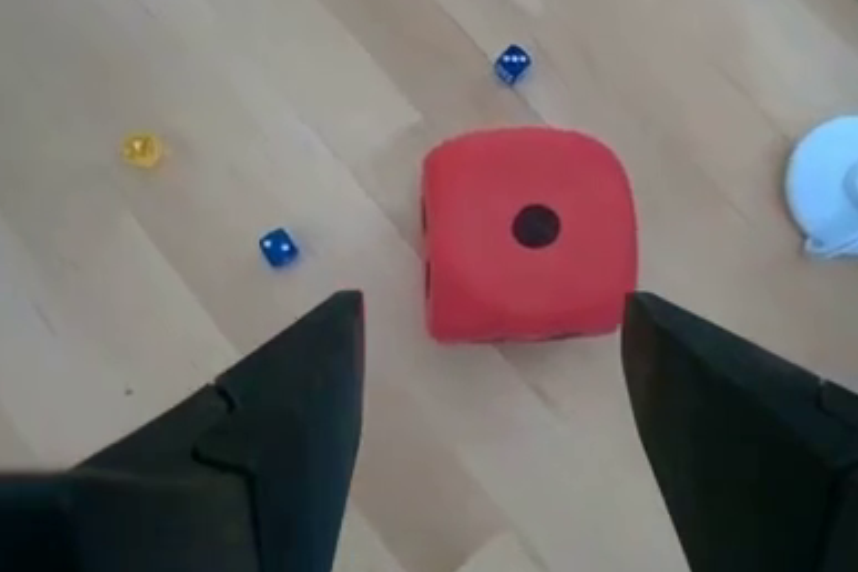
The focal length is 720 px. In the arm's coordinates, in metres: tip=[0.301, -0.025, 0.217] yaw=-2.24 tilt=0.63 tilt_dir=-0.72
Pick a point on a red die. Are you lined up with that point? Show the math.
Red die: at (524, 207)
Spot straight below the gripper: (439, 374)
Error right in the picture: about 0.029 m
Error up in the picture: about 0.059 m
Picture right, in the arm's axes = (cos(yaw), sin(yaw)) = (cos(-2.24), sin(-2.24)) = (-0.620, -0.784)
Picture up, in the arm's axes = (-sin(yaw), cos(yaw)) = (0.784, -0.620)
Move = error right * picture right + error up * picture up = 0.029 * (-0.620, -0.784) + 0.059 * (0.784, -0.620) = (0.028, -0.059) m
Target = tip + move = (0.301, -0.025) + (0.028, -0.059) = (0.329, -0.084) m
Length of the move = sqrt(0.028^2 + (-0.059)^2) = 0.065 m
Lined up (within 0.02 m)? 0.065 >= 0.02, so no
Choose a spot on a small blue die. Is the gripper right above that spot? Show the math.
Small blue die: at (511, 67)
Spot straight below the gripper: (439, 374)
Error right in the picture: about 0.035 m
Error up in the picture: about 0.150 m
Picture right, in the arm's axes = (cos(yaw), sin(yaw)) = (cos(-2.24), sin(-2.24)) = (-0.620, -0.784)
Picture up, in the arm's axes = (-sin(yaw), cos(yaw)) = (0.784, -0.620)
Move = error right * picture right + error up * picture up = 0.035 * (-0.620, -0.784) + 0.150 * (0.784, -0.620) = (0.096, -0.120) m
Target = tip + move = (0.301, -0.025) + (0.096, -0.120) = (0.397, -0.145) m
Length of the move = sqrt(0.096^2 + (-0.120)^2) = 0.154 m
Lined up (within 0.02 m)? 0.154 >= 0.02, so no
